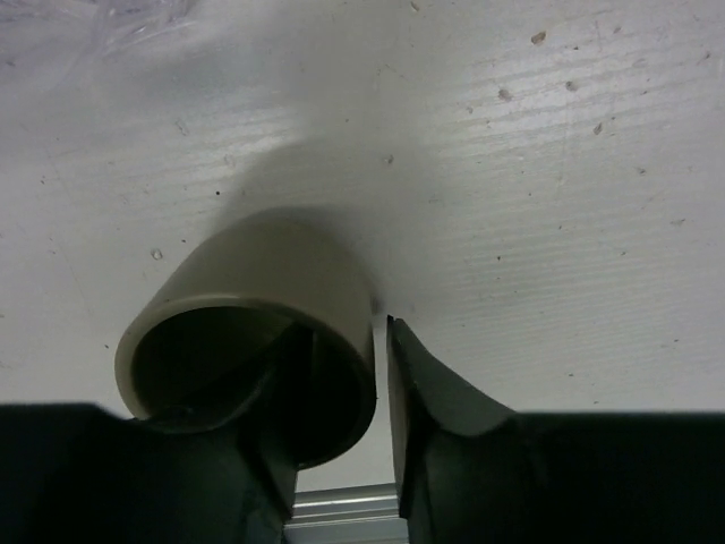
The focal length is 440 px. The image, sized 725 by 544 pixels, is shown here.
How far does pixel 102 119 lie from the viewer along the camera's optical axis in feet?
0.420

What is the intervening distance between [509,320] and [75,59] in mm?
158

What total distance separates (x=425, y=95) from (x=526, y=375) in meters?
0.116

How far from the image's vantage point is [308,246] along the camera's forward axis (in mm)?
128

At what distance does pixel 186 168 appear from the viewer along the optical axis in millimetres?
135

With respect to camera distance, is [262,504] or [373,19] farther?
[373,19]

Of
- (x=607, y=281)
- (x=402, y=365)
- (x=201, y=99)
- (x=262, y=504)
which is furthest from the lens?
(x=607, y=281)

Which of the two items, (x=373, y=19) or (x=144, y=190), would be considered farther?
(x=144, y=190)

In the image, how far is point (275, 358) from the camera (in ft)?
0.329

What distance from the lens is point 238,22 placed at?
113 millimetres

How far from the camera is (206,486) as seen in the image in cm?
5.6

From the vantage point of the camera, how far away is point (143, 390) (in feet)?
0.374

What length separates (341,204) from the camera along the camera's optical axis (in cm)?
14.0

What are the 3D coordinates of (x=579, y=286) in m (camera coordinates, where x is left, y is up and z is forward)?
(-0.073, -0.004, 0.154)

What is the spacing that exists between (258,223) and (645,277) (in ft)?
0.434

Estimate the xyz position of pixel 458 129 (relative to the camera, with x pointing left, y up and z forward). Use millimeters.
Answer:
(-25, 42, 126)

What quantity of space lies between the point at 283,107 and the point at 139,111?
0.042 metres

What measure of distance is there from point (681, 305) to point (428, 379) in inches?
4.79

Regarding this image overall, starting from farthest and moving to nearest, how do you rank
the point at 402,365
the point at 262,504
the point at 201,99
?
the point at 201,99
the point at 402,365
the point at 262,504

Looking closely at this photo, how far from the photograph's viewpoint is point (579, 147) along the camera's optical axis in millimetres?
128

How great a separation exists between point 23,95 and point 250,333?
0.096 metres

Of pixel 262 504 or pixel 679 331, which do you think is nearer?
pixel 262 504

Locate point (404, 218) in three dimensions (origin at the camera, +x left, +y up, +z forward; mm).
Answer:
(-11, 18, 142)
